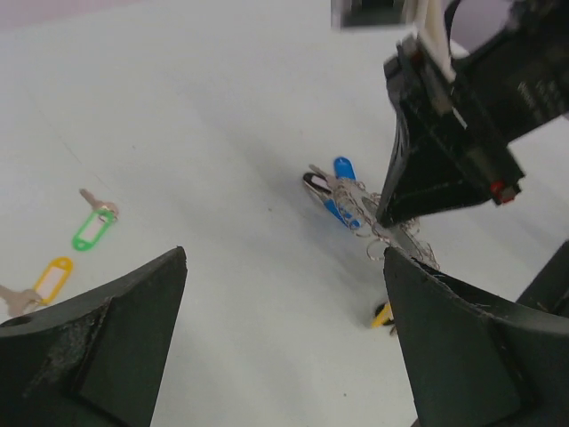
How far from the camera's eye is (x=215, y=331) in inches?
12.56

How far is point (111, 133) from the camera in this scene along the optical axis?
1.385ft

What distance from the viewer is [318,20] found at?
61.9 centimetres

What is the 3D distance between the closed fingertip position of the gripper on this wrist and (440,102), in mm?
115

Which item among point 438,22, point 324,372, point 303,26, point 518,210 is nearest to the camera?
point 438,22

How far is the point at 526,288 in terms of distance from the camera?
39.5 centimetres

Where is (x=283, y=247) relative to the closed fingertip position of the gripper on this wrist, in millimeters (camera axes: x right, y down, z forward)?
(-3, 16, 224)

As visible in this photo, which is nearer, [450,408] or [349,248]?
[450,408]

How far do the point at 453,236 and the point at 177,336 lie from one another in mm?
327

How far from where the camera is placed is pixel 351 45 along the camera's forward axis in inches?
23.27

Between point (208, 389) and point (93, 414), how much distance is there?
0.775 feet

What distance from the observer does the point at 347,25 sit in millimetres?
167

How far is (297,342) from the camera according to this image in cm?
32.5

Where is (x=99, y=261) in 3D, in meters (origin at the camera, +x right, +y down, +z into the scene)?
(-0.184, 0.045, 0.337)

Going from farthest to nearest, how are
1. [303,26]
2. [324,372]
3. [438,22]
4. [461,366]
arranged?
1. [303,26]
2. [324,372]
3. [438,22]
4. [461,366]

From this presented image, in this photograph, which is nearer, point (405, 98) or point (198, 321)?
point (405, 98)

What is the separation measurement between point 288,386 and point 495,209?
342 millimetres

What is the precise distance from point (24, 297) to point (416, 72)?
1.189ft

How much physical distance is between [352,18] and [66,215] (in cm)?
33.8

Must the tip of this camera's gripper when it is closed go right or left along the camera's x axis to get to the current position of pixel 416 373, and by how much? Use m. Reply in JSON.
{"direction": "right", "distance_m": 0.044}

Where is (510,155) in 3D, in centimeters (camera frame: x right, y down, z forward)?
(12.1, -3.3, 18.7)

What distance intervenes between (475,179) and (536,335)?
0.166 m

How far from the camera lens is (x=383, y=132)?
0.490 m

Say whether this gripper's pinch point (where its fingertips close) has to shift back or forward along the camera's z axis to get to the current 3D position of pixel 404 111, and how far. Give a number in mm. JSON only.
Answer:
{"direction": "forward", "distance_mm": 43}

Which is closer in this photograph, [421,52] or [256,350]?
[421,52]

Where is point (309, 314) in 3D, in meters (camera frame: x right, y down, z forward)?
(0.022, 0.096, 0.340)

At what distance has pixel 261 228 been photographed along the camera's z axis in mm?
383
